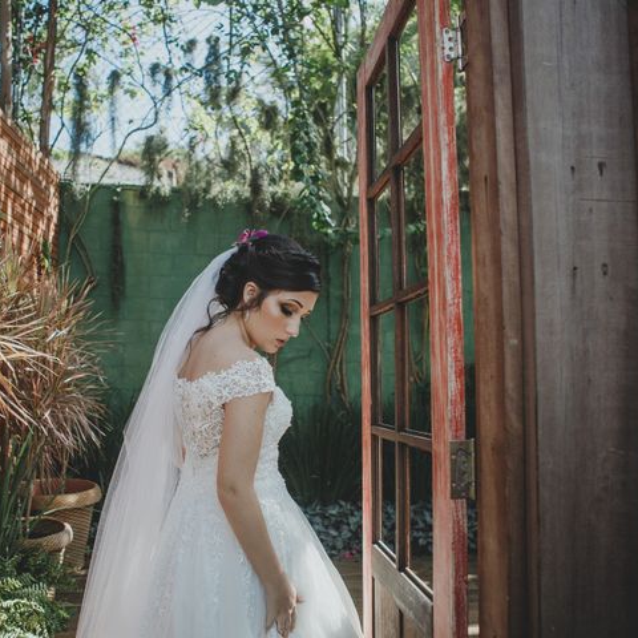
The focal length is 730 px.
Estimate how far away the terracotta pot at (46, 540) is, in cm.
386.9
